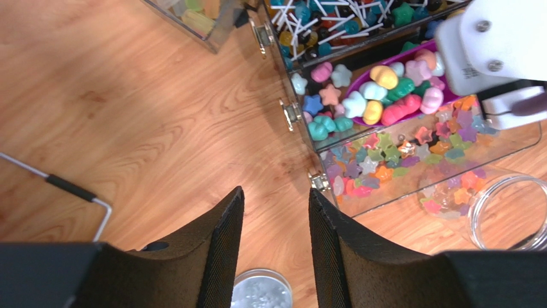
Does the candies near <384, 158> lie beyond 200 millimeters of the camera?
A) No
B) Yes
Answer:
B)
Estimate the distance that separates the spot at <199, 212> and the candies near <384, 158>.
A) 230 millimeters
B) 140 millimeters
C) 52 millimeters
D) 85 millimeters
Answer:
A)
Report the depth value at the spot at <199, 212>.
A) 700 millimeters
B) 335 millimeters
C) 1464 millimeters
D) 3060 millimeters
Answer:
B)
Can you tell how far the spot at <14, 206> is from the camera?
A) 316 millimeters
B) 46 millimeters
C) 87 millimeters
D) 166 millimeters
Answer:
A)
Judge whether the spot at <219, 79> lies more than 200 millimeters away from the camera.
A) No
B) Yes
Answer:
B)
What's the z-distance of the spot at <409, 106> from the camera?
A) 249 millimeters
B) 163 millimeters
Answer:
A)
